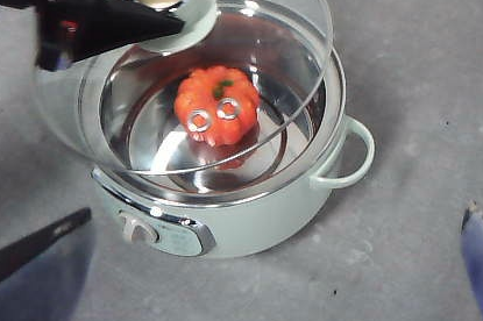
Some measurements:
gripper lateral delta to the lid:
0.03 metres left
the orange pumpkin at (215, 105) separation from fingertips:
0.36 metres
the lid along-axis offset from the jaw tips:
0.40 metres
